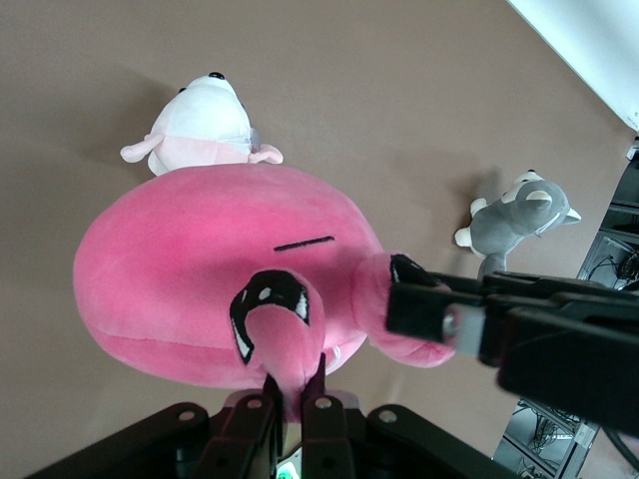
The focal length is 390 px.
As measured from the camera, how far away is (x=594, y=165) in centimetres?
100.3

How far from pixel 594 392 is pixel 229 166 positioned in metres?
0.199

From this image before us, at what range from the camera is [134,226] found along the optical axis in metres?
0.193

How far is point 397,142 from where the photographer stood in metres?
0.690

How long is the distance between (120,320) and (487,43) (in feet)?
2.616

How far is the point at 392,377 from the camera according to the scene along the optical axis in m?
0.843

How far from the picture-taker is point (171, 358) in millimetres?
186

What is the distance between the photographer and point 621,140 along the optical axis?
3.378ft

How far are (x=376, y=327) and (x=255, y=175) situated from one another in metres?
0.105

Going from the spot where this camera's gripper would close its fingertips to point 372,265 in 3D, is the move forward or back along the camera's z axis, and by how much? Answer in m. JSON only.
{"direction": "forward", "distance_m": 0.026}

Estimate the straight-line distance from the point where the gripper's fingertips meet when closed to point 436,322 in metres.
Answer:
0.066

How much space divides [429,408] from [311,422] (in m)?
0.936

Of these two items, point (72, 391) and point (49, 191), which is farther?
point (72, 391)

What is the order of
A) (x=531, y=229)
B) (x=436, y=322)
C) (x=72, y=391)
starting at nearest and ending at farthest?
(x=436, y=322) < (x=72, y=391) < (x=531, y=229)

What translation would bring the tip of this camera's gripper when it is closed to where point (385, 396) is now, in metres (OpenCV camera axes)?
(0.149, 0.274, 0.684)

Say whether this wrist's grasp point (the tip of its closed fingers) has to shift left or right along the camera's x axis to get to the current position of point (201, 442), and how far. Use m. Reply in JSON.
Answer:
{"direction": "left", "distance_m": 0.024}

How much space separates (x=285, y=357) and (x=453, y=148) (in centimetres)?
71.6

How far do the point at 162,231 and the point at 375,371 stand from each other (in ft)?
2.320

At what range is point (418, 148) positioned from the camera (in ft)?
2.350

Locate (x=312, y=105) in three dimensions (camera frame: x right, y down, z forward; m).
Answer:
(-0.016, -0.214, 0.596)

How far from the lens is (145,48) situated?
18.70 inches

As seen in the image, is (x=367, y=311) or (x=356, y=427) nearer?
(x=356, y=427)

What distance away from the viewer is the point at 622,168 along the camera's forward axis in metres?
1.071

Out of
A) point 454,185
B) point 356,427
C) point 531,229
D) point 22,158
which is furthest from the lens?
point 454,185

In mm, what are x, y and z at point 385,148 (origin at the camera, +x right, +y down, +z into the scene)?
(111, -169, 681)

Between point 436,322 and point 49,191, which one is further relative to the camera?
point 49,191

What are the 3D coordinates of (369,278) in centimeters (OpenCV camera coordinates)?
(2.3, 1.7, 18.7)
